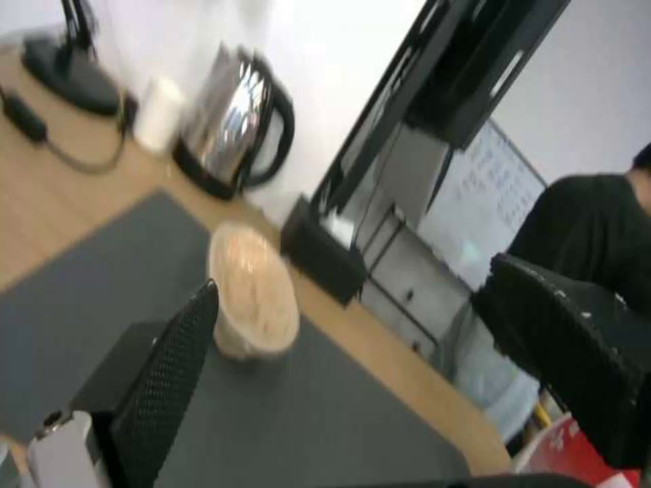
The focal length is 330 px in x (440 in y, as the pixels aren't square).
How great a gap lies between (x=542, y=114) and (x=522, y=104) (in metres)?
0.168

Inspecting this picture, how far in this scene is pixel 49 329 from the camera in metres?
0.312

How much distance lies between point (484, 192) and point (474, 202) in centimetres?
9.9

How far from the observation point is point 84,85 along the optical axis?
23.83 inches

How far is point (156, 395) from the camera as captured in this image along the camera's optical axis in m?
0.078

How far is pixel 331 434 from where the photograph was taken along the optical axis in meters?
0.495

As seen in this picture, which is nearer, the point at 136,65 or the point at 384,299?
the point at 136,65

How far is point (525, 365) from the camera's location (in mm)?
1172

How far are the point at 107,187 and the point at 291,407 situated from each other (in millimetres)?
385

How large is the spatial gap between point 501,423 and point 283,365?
1055 millimetres

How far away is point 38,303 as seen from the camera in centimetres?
32.2

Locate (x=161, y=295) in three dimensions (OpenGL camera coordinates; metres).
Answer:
(-0.221, -0.046, -0.443)

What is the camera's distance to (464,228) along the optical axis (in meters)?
2.898

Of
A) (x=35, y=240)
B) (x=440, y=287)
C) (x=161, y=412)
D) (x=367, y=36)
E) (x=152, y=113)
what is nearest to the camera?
(x=161, y=412)

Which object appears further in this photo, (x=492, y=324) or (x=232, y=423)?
(x=492, y=324)

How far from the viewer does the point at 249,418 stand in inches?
16.06

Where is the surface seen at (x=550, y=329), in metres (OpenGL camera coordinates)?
(0.064, -0.017, -0.093)

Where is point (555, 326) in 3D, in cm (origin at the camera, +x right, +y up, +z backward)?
(6.4, -1.6, -9.1)

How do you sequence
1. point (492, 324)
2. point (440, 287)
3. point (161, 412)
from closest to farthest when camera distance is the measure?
1. point (161, 412)
2. point (492, 324)
3. point (440, 287)

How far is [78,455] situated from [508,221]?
3.249 m

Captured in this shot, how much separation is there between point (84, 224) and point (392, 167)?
69.48 inches

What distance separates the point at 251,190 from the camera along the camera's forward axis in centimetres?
80.7

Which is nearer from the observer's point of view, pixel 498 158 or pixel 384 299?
pixel 498 158
